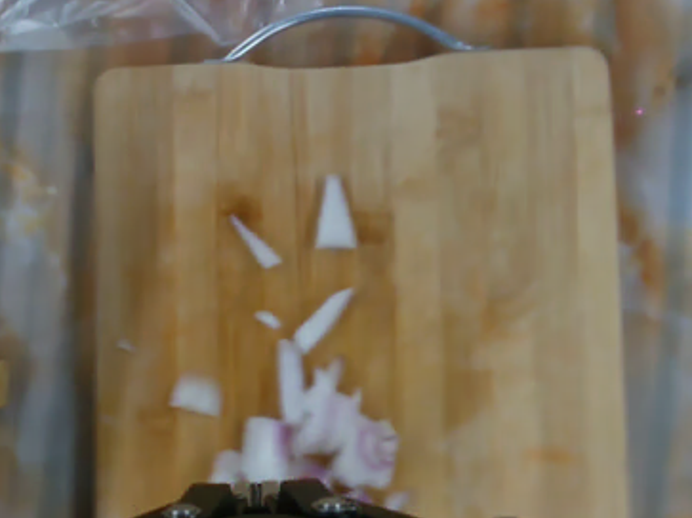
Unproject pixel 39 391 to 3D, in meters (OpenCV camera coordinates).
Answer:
(-0.148, 0.064, 0.404)

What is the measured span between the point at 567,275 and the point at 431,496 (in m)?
0.116

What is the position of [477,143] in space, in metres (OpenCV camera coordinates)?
(0.059, -0.052, 0.398)

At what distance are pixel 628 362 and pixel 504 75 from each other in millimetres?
144

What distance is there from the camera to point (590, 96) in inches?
15.81

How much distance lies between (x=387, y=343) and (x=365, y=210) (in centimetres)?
6.1

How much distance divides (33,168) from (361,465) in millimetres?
211

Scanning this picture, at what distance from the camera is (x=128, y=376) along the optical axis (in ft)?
1.273

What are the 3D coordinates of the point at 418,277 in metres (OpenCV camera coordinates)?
(0.033, 0.008, 0.394)

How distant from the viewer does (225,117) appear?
396 mm

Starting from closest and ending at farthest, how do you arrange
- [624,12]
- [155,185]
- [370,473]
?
[370,473] → [155,185] → [624,12]

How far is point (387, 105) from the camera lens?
39.8 centimetres

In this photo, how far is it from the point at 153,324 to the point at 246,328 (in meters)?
0.043

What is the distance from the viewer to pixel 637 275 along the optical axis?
1.359ft

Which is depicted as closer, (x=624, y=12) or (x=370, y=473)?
(x=370, y=473)

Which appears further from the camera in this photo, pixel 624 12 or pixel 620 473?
pixel 624 12

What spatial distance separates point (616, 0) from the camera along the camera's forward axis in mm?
421

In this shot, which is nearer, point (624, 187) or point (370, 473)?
point (370, 473)

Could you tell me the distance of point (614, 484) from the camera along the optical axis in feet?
1.286

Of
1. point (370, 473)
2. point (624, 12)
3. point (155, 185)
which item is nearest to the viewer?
point (370, 473)

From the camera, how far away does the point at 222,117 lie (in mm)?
396

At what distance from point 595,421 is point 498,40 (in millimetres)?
181

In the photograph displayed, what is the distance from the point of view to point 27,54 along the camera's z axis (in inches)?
16.24
